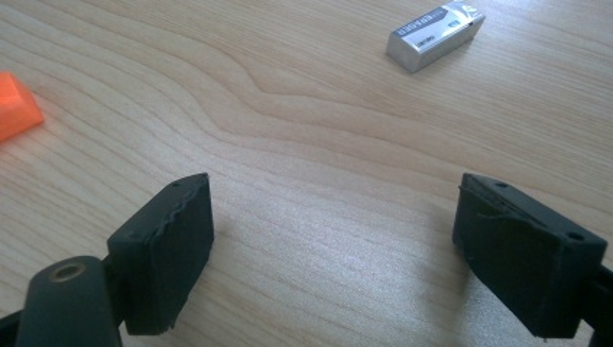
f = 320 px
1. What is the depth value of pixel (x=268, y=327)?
It's 9.0 cm away.
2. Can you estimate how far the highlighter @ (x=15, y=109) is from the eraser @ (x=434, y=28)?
That's roughly 16.9 cm.
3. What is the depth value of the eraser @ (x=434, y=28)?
The depth is 13.5 cm.
